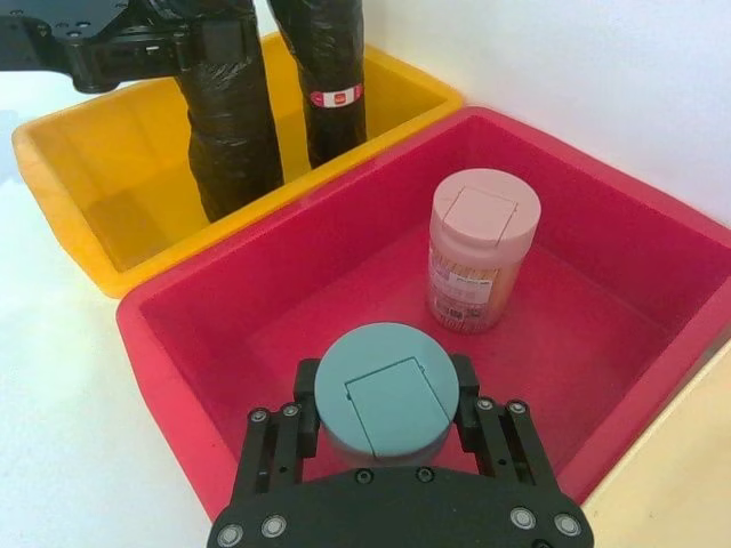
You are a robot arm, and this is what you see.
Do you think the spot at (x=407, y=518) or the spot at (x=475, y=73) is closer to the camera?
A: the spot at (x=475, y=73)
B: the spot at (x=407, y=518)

B: the spot at (x=407, y=518)

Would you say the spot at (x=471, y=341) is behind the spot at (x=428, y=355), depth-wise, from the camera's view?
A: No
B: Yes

B: Yes

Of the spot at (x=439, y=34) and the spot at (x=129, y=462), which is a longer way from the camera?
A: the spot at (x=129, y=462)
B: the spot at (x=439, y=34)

B: the spot at (x=439, y=34)

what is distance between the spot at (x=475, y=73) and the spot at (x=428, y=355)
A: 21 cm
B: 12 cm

A: 21 cm

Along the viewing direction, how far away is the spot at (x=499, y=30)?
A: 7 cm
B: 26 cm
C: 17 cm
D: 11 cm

B: 26 cm

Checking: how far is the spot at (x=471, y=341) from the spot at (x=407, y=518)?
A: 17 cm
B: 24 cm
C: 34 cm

A: 17 cm

